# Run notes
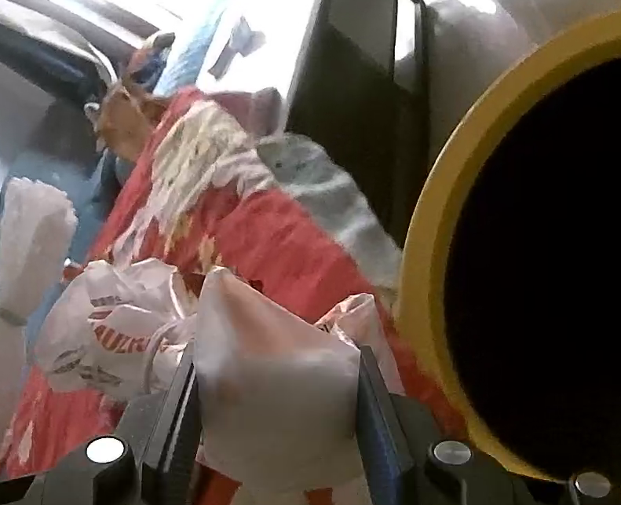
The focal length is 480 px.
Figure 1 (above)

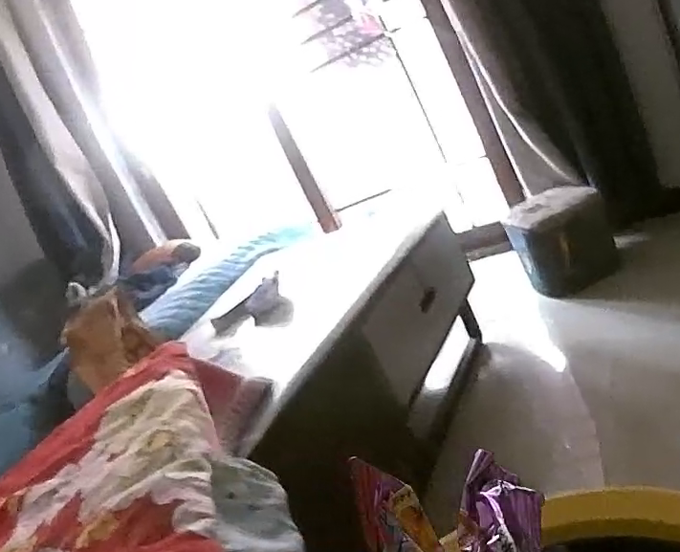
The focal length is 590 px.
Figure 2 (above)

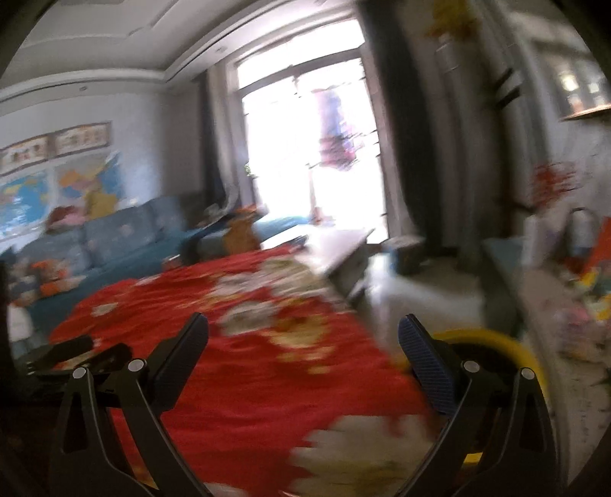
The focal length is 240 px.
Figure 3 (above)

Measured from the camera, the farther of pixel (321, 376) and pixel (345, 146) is pixel (345, 146).
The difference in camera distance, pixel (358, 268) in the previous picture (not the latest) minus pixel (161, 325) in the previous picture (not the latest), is -44.6 centimeters.
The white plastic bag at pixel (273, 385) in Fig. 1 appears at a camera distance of 10.3 centimeters.
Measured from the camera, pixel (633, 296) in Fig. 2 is 144.2 centimeters away.
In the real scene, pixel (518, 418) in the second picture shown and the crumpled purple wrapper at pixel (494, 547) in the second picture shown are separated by 120.7 centimeters, point to point.
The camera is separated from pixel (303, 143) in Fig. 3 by 242.6 centimeters.
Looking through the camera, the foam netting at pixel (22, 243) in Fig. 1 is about 19.0 centimeters away.
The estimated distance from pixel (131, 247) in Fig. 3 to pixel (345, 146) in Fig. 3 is 259.6 centimeters.
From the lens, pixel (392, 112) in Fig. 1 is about 105.5 centimeters away.
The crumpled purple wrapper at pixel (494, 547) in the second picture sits 10.2 centimeters from the camera.
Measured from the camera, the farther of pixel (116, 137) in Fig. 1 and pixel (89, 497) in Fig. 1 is pixel (116, 137) in Fig. 1.
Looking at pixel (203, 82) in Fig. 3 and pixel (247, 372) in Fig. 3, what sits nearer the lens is pixel (247, 372) in Fig. 3.
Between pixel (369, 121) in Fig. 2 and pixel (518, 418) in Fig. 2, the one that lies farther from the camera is pixel (369, 121) in Fig. 2.
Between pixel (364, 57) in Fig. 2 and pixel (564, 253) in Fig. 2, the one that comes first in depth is pixel (564, 253) in Fig. 2.
